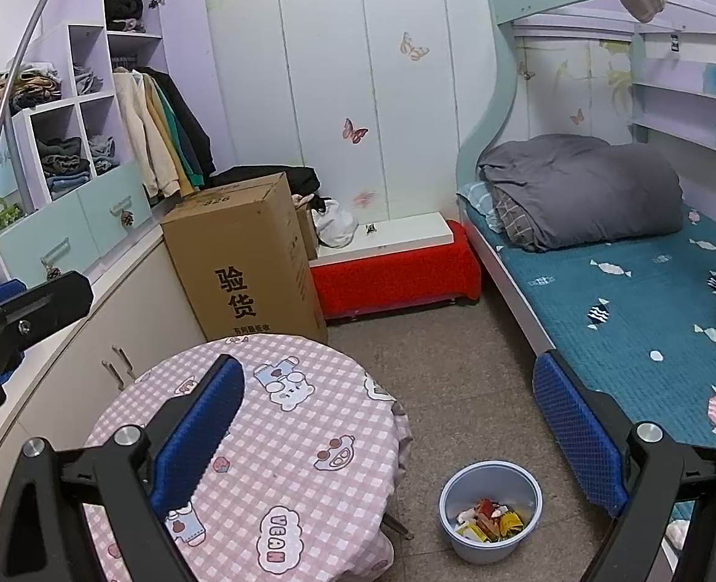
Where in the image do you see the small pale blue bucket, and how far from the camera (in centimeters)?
(490, 546), 67.3 centimeters

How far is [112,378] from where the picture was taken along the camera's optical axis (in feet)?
3.03

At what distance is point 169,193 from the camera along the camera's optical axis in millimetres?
1364

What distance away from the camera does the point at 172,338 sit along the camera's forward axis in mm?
1291

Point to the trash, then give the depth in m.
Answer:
(487,517), 0.856 m

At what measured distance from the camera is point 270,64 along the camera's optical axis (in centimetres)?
157.6

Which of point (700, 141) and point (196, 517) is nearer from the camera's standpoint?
point (196, 517)

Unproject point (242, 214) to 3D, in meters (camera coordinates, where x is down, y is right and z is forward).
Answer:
(-0.248, -0.391, 1.219)

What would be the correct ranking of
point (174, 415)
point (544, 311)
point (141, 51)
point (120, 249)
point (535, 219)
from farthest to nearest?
point (141, 51) → point (535, 219) → point (120, 249) → point (544, 311) → point (174, 415)

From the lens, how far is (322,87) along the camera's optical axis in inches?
64.77

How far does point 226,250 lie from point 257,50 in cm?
104.6

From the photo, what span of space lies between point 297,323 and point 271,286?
0.19 metres

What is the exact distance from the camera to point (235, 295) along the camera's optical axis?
140.2 cm

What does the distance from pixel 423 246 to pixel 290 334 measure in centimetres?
72.6

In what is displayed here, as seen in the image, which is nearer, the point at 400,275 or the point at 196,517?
the point at 196,517

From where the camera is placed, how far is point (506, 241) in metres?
1.47

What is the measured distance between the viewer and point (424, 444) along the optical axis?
1.25 meters

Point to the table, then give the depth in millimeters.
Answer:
(287, 461), 496 millimeters

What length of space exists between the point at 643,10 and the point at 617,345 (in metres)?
0.96

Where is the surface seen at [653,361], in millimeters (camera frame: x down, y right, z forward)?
(211, 768, 767)
